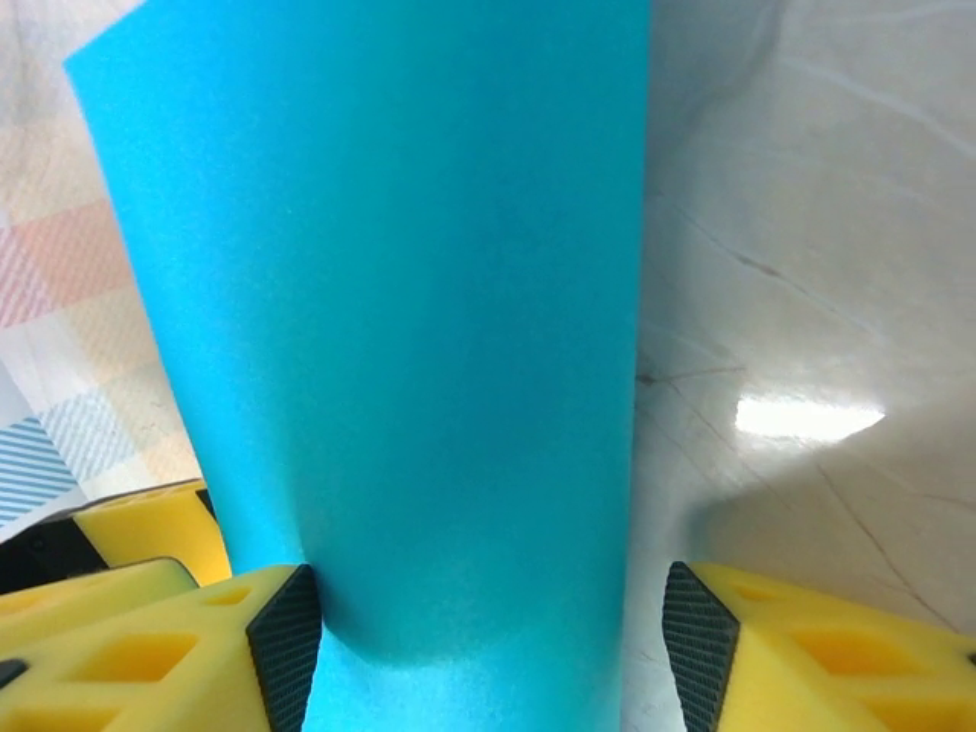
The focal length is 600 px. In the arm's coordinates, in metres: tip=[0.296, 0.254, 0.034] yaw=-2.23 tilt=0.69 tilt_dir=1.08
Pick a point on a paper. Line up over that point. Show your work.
Paper: at (412, 334)
Spot straight below the gripper: (490, 594)
Gap right in the image: about -0.006 m
Gap up in the image: about 0.046 m
Image right, in the arm's axes = (cos(yaw), sin(yaw)) = (cos(-2.23), sin(-2.23)) = (-0.612, -0.790)
Image up, in the arm's axes = (-sin(yaw), cos(yaw)) = (0.790, -0.612)
Move = gap right * image right + gap up * image up = -0.006 * (-0.612, -0.790) + 0.046 * (0.790, -0.612) = (0.040, -0.023) m
Goal = tip + move = (0.296, 0.254) + (0.040, -0.023) = (0.336, 0.231) m
Distance to move = sqrt(0.040^2 + (-0.023)^2) = 0.046 m
Lined up before the move (within 0.02 m)? 0.046 >= 0.02, so no
